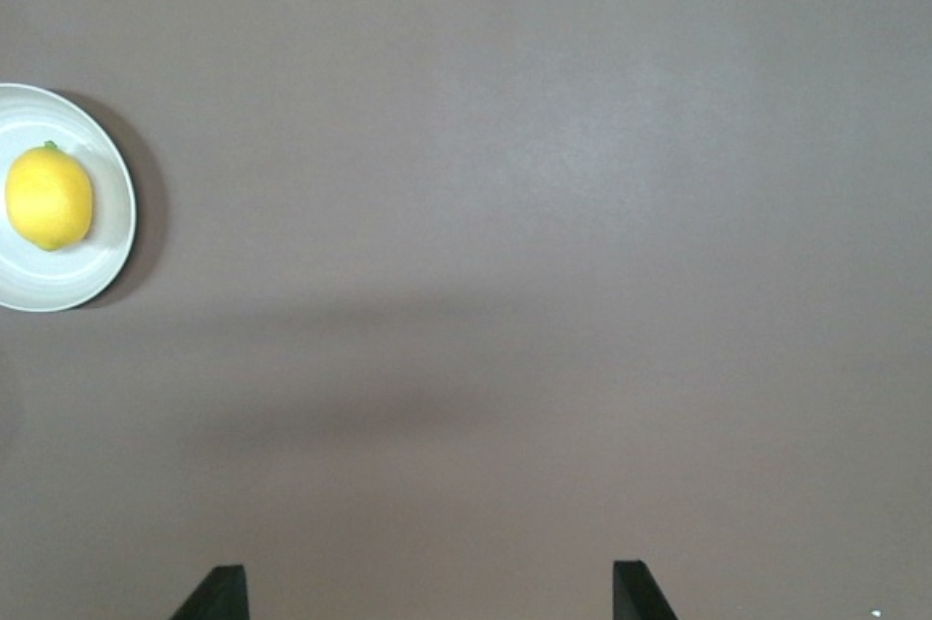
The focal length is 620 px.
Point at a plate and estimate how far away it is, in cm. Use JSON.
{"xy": [7, 118], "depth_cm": 54.6}
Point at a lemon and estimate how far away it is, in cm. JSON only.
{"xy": [49, 201], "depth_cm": 51.8}
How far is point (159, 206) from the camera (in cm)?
57.3
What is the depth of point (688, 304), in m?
0.578
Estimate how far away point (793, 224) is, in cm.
56.0
